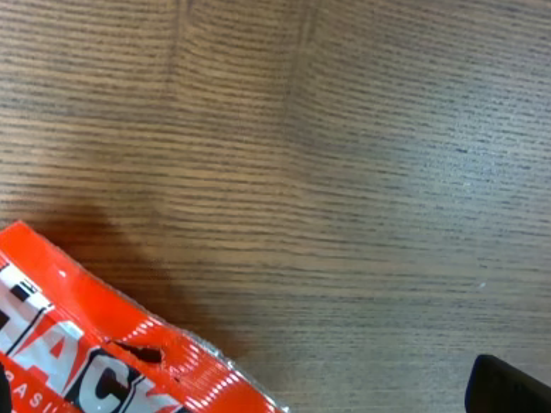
What is the fingertip distance to the red snack packet in cm? A rough figure will do. Just the number. -> 6
